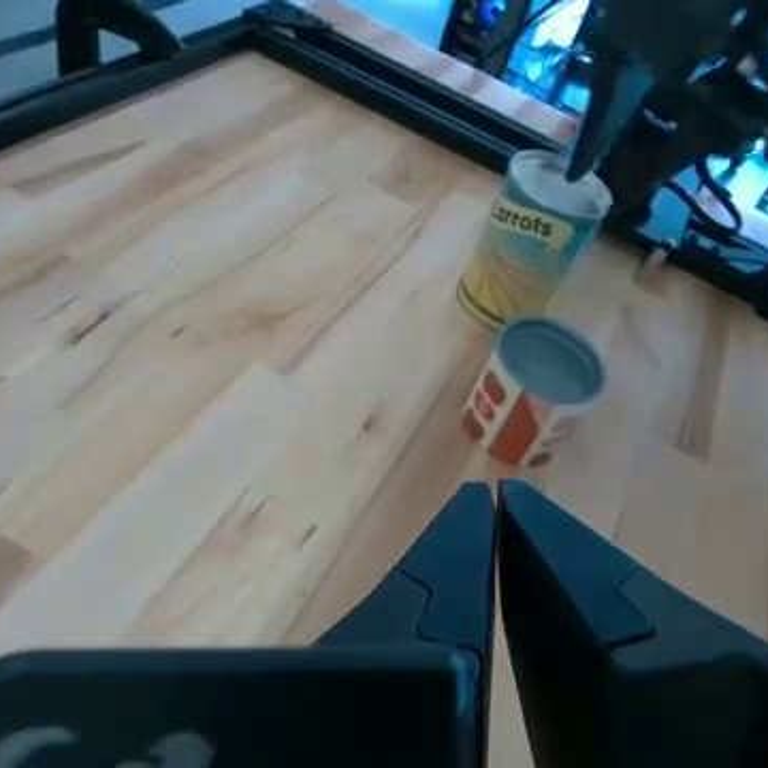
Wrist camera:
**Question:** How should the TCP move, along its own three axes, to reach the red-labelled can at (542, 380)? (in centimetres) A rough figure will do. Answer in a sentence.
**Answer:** The hand-frame displacement from the fingertips to the red-labelled can at (542, 380) is 5cm to the right, 6cm down and 24cm forward.

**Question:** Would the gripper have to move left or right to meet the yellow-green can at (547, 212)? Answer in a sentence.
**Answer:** I'd say right.

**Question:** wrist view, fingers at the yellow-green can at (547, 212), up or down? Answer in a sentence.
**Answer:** Shift up, then it points at the yellow-green can at (547, 212).

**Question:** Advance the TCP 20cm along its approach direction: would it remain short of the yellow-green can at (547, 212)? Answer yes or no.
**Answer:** yes

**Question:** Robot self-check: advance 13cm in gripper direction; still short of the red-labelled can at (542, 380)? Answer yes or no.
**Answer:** yes

